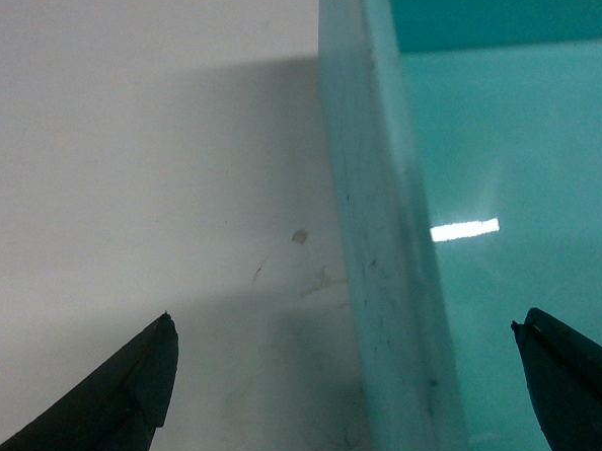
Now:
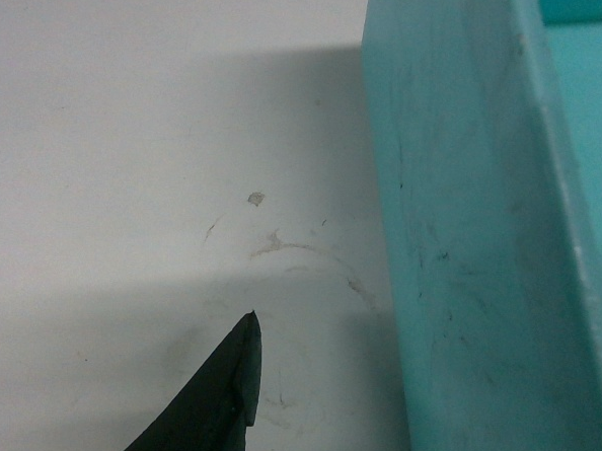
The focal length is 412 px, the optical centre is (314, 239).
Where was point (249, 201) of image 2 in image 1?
[294, 240]
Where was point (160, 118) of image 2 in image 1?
[194, 161]
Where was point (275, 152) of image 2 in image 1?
[312, 188]
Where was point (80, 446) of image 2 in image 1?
out of view
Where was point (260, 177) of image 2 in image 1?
[301, 214]
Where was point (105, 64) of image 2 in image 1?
[134, 110]
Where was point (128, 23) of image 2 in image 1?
[153, 68]
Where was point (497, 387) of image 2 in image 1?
on the gripper
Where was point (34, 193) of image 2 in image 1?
[73, 245]
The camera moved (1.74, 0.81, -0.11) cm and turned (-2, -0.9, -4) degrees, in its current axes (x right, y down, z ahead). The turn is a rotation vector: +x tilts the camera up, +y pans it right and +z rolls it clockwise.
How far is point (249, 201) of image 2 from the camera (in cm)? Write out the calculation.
Match in image 1: (294, 240)
Lens distortion: small
Corrected for the turn = (294, 240) rotated by (2, 0.9, 4) degrees = (301, 224)
Parallax in x = 301 - 249 = 52 px
Pixels from centre = 301 - 314 = -13 px
Depth = (focal length · move right - pixels from centre · move ahead) / parallax = (412 · 1.74 - (-13) · (-0.11)) / 52 = (716.88 - 1.43) / 52 = 715.45 / 52 = 13.8 cm
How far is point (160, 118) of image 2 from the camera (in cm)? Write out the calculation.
Match in image 1: (194, 161)
Lens distortion: small
Corrected for the turn = (194, 161) rotated by (2, 0.9, 4) degrees = (206, 138)
Parallax in x = 206 - 160 = 46 px
Pixels from centre = 206 - 314 = -108 px
Depth = (focal length · move right - pixels from centre · move ahead) / parallax = (412 · 1.74 - (-108) · (-0.11)) / 46 = (716.88 - 11.88) / 46 = 705 / 46 = 15.3 cm
